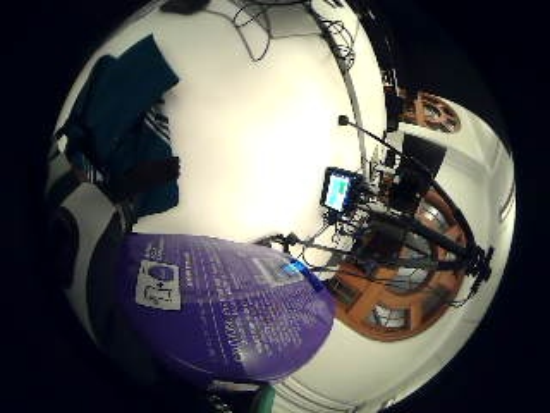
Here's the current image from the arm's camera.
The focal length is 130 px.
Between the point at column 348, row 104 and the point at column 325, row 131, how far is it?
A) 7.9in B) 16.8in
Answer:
A
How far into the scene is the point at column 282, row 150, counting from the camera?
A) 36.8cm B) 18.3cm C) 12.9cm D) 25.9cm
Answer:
D
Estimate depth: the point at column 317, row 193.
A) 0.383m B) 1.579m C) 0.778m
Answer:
A
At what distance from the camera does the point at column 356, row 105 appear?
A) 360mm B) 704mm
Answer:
A
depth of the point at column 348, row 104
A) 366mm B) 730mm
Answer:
A
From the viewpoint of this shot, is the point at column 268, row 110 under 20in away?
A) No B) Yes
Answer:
B
